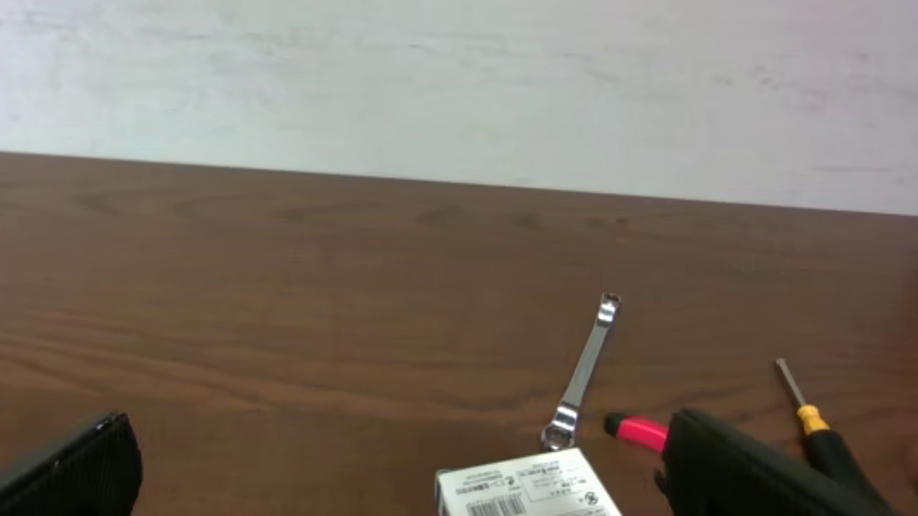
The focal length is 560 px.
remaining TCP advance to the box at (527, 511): 108 mm
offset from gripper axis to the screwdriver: right 236 mm, down 154 mm
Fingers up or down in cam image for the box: down
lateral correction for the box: right 61 mm
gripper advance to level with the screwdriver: 155 mm
